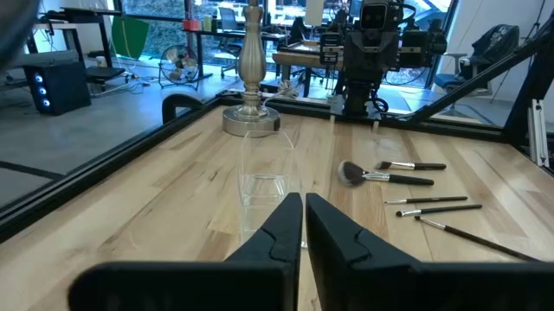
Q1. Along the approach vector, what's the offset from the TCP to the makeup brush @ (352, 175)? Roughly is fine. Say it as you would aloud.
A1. thirteen inches

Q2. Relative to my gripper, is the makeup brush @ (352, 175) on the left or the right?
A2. right

